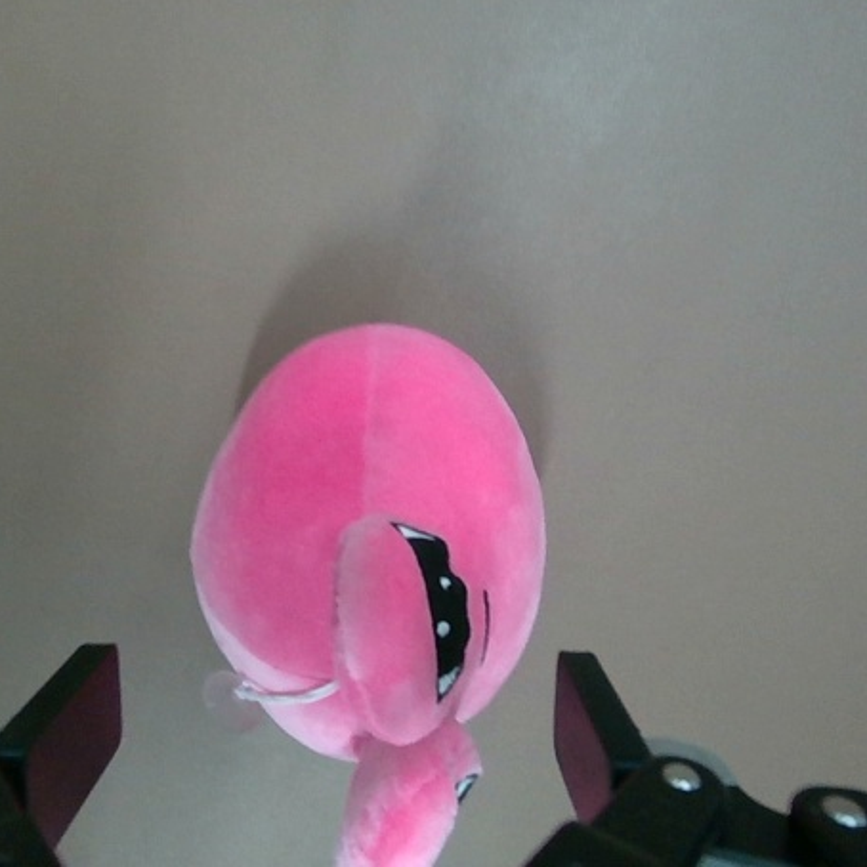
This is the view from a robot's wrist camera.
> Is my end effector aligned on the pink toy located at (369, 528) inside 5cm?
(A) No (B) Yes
B
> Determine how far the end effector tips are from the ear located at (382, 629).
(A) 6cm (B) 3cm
B
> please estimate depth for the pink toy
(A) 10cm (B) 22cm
B
